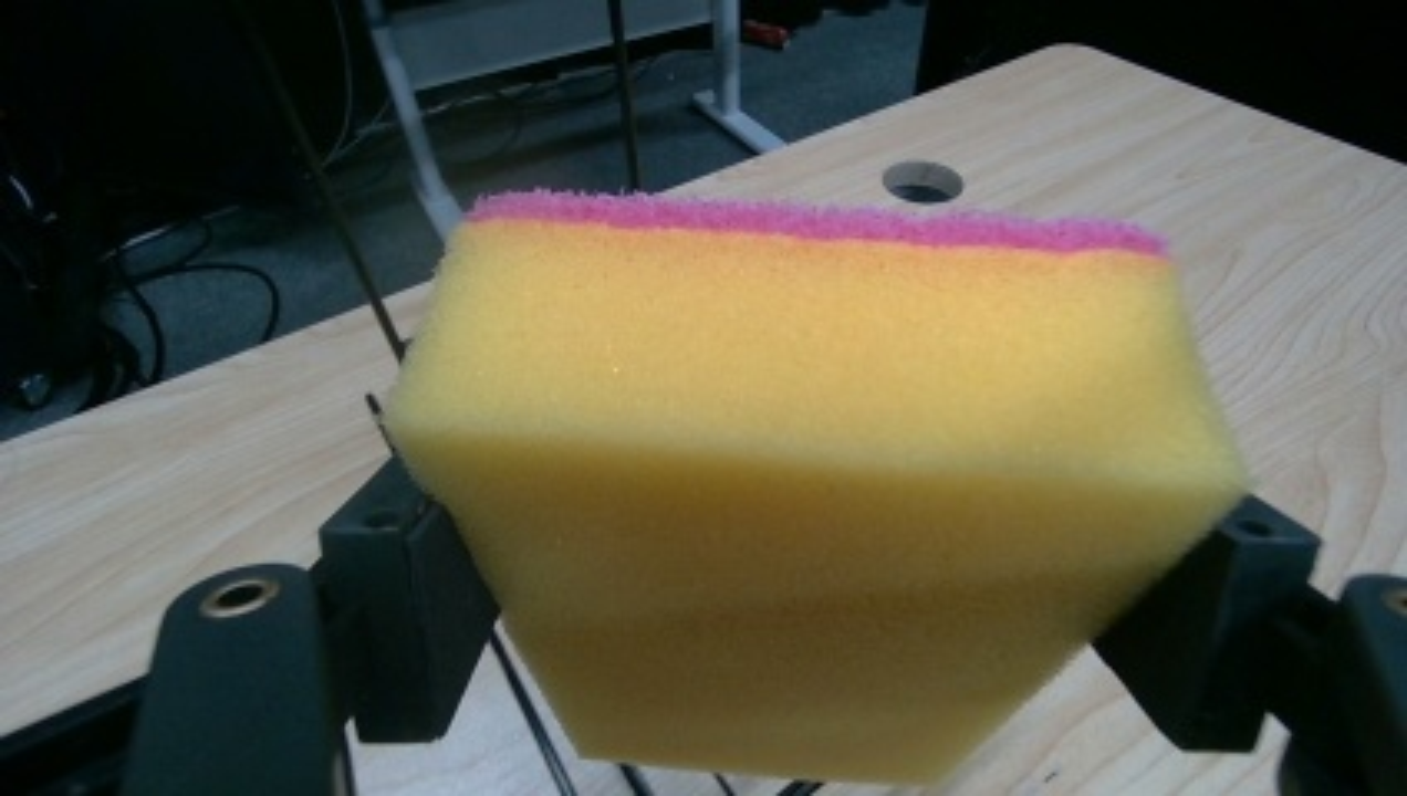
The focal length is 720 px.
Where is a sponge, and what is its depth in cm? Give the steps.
Position in the image: (817, 446)
Edges: (413, 471), (1222, 512)
Size in the image = √((1222 - 413)² + (512 - 471)²) = 810 px
True size ≈ 6.0 cm
Distance from the camera = focal length × true size / size in the image = 720 × 6.0 / 810 = 5.3 cm
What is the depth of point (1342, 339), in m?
0.344
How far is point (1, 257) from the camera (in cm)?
115.2
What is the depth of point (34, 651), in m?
0.257
